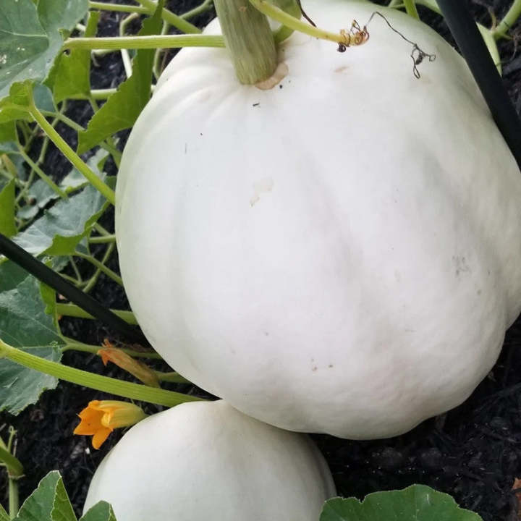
Input: Q: distance between the small white pumpkin at 211,470 and the curled tendril at 416,48? I need it in inches. A rough figure will do.
Output: Straight line: 14 in.
Input: what is distance between point 112,27 and the yellow flower petal at 106,419
I need it in inches. A rough figure will do.
Output: ~27 in
Input: depth from camera for the yellow flower petal
I need it in inches. A rough figure will do.
Output: Estimated at 39 in.
Input: What margin of depth does the pumpkin leaf at 64,224 have over the vine stem at 143,43? I need it in inches. A rough figure will do.
Output: 11 in behind.
